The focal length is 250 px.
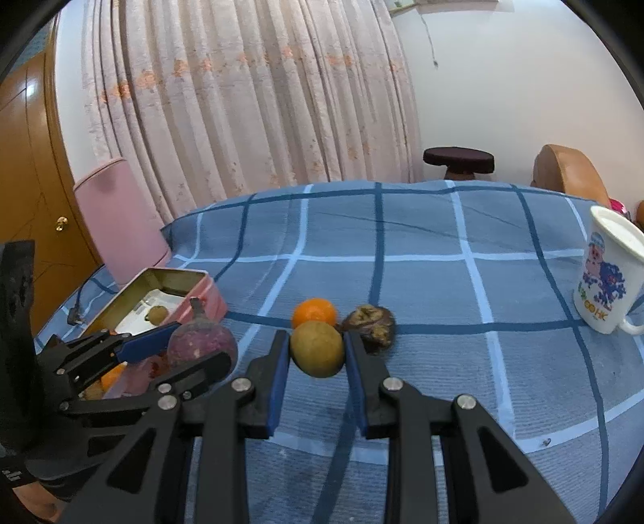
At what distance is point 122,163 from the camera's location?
300mm

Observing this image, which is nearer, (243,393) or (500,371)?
(243,393)

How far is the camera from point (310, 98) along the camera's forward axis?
1.157 metres

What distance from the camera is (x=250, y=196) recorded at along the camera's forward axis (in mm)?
395

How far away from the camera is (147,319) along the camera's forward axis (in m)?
0.261

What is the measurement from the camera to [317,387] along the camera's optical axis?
16.3 centimetres

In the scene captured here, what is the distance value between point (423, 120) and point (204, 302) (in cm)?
254.9

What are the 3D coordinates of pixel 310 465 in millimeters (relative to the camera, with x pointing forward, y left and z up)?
(116, 3, -113)

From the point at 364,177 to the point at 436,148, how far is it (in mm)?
803

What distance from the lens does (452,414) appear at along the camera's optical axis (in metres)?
0.062

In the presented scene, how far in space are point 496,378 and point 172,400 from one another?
0.186 metres

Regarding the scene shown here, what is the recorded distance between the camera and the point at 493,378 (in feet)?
0.415

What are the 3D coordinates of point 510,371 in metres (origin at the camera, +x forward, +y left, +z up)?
(0.125, -0.140, -0.068)

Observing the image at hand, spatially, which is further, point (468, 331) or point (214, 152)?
point (214, 152)

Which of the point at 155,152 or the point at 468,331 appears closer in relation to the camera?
the point at 468,331

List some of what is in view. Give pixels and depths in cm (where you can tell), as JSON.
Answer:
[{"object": "brown-yellow fruit", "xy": [317, 348], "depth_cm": 10.6}, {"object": "white printed mug", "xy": [607, 277]}, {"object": "dark wrinkled fruit", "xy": [372, 322], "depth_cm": 17.2}]

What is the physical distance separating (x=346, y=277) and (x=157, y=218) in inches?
36.68

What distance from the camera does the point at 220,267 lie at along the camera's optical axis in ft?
1.119
